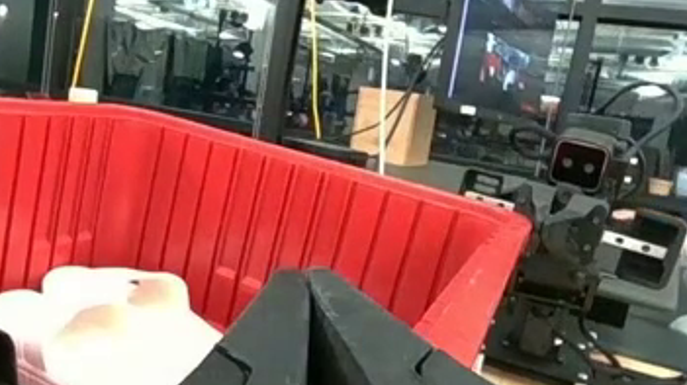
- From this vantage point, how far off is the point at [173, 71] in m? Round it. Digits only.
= 4.2
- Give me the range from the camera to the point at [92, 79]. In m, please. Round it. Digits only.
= 4.3
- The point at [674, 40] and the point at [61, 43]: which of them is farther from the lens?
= point at [61, 43]
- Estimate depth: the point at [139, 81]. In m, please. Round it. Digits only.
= 4.3
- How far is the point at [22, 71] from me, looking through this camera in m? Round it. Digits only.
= 4.5
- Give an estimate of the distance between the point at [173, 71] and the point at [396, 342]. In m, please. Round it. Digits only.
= 4.4
